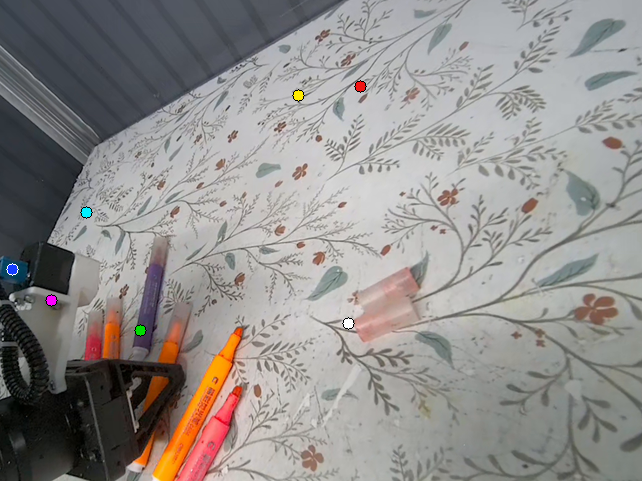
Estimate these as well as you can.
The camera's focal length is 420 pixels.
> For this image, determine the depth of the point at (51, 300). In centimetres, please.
23.6 cm
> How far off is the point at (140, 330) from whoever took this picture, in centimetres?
36.8 cm
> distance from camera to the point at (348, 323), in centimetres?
28.3 cm
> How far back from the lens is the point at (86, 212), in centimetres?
61.0 cm
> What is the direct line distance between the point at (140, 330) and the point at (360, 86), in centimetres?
29.8 cm
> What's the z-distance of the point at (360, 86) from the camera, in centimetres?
41.8 cm
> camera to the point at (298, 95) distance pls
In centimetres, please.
46.6 cm
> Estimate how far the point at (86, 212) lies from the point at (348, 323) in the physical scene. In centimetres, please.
51.5 cm
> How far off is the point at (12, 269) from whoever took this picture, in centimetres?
22.6 cm
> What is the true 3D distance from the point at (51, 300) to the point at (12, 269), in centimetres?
2.8 cm
